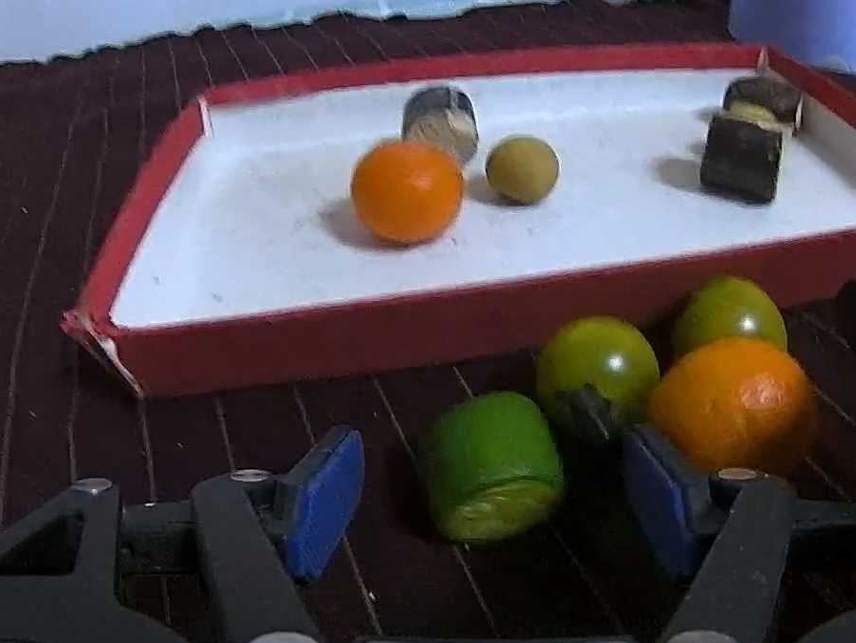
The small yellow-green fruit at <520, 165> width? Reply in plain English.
In reality, the small yellow-green fruit at <520, 165> is 2.9 centimeters wide.
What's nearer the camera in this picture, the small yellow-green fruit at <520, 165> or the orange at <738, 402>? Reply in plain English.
Of the small yellow-green fruit at <520, 165> and the orange at <738, 402>, nearest the camera position is the orange.
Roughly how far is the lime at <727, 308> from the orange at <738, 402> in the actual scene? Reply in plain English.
The straight-line distance between the lime at <727, 308> and the orange at <738, 402> is 4.4 centimeters.
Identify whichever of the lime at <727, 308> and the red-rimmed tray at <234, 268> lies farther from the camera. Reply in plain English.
Given the lime at <727, 308> and the red-rimmed tray at <234, 268>, the farther one from the lens is the red-rimmed tray.
